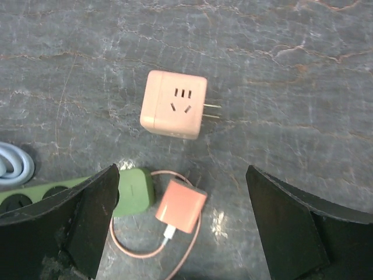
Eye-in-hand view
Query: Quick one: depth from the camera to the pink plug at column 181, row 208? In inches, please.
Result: Approx. 9 in
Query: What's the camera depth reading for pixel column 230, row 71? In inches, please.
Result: Approx. 11 in
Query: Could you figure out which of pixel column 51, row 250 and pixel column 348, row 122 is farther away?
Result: Pixel column 348, row 122
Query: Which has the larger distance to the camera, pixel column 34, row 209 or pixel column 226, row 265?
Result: Pixel column 226, row 265
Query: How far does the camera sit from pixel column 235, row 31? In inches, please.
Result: Approx. 11 in
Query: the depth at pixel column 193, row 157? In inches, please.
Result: Approx. 10 in
